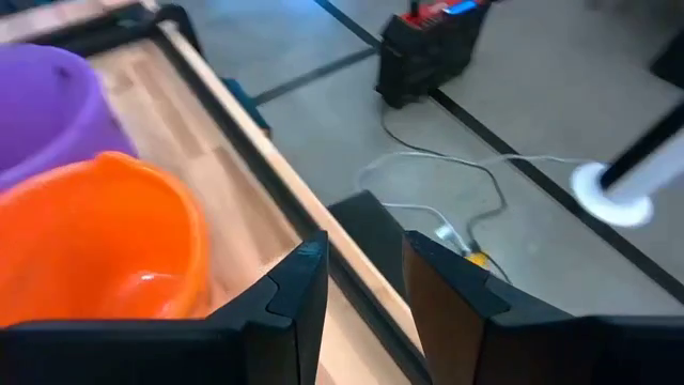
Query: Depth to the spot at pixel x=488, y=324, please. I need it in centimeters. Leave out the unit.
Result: 5.8
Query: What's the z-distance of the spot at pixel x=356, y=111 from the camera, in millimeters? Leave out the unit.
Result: 1655
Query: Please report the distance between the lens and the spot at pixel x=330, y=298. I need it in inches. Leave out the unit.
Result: 13.4
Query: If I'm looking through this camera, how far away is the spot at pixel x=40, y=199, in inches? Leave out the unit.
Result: 9.9
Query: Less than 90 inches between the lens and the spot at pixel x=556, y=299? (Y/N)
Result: Y
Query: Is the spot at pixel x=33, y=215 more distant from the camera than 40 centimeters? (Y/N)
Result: N
